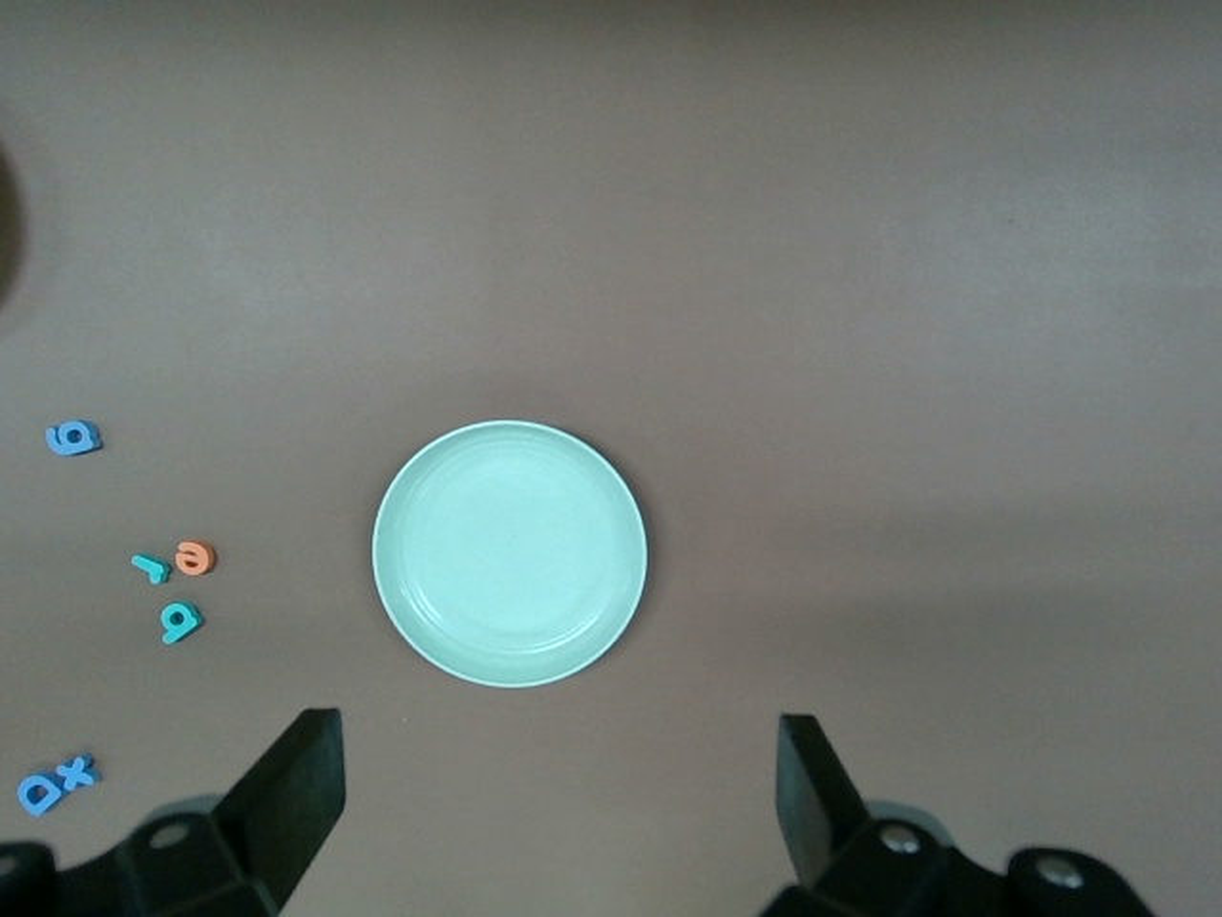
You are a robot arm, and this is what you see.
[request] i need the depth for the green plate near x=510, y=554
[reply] around 0.556 meters
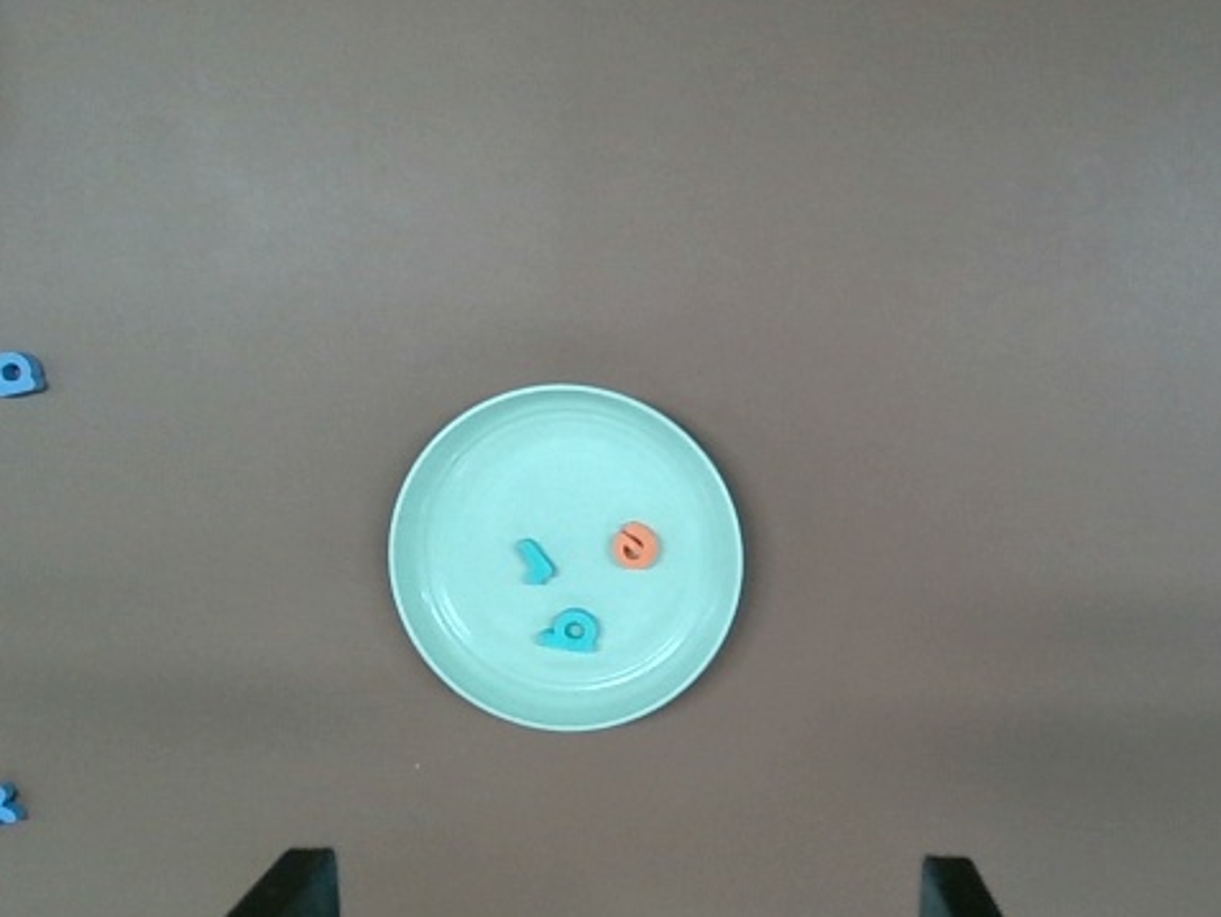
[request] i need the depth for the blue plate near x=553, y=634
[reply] around 0.580 meters
